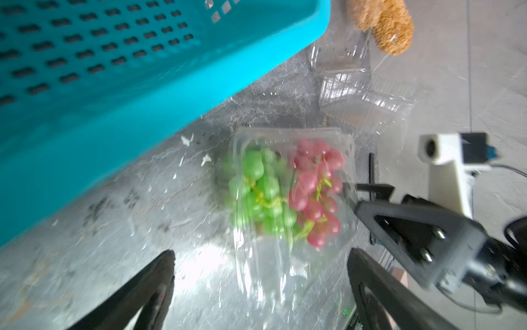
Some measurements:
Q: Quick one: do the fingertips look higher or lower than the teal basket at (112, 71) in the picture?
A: Lower.
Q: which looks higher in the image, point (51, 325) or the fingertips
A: The fingertips.
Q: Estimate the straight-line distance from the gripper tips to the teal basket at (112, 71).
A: Approximately 152 mm.
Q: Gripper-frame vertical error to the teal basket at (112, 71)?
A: 80 mm up.
